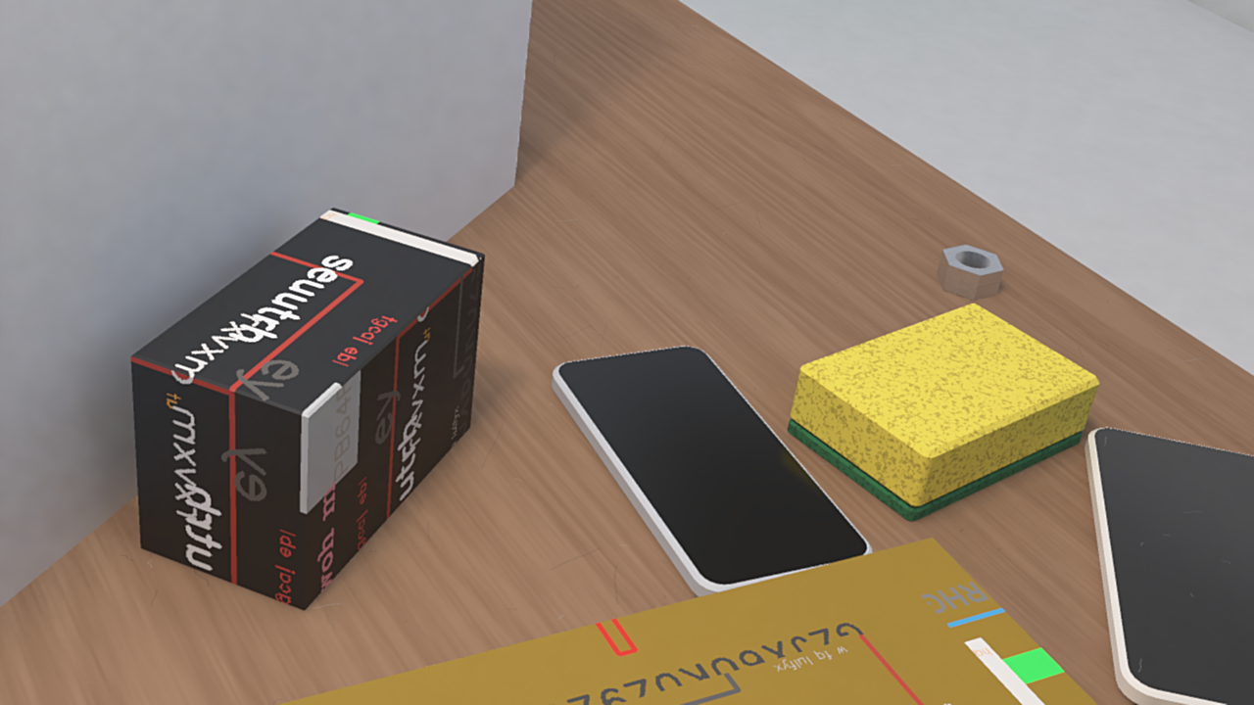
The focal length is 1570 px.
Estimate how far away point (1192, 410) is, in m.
0.661
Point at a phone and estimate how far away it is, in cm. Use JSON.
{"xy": [703, 468], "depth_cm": 56.9}
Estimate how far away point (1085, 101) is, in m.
2.870
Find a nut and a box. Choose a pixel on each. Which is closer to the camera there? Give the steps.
Nut: at (969, 272), depth ≈ 71.4 cm
Box: at (305, 403), depth ≈ 45.6 cm
Comparison: 45.6 < 71.4
Answer: box
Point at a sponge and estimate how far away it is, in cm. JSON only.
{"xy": [940, 408], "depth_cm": 57.9}
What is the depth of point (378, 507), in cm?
52.3
